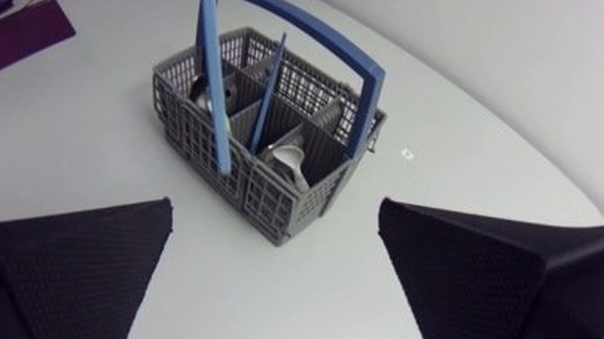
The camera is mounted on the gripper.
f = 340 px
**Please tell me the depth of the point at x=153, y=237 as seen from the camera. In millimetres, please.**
I'd say 90 millimetres.

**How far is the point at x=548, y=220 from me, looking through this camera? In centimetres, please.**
Maybe 46.3 centimetres.

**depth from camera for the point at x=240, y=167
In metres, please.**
The point at x=240, y=167 sits about 0.301 metres away.

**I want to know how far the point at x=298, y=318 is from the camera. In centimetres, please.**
I'd estimate 32.3 centimetres.

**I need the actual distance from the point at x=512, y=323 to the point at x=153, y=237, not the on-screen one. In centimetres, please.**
The distance is about 9.1 centimetres.

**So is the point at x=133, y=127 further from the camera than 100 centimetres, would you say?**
No

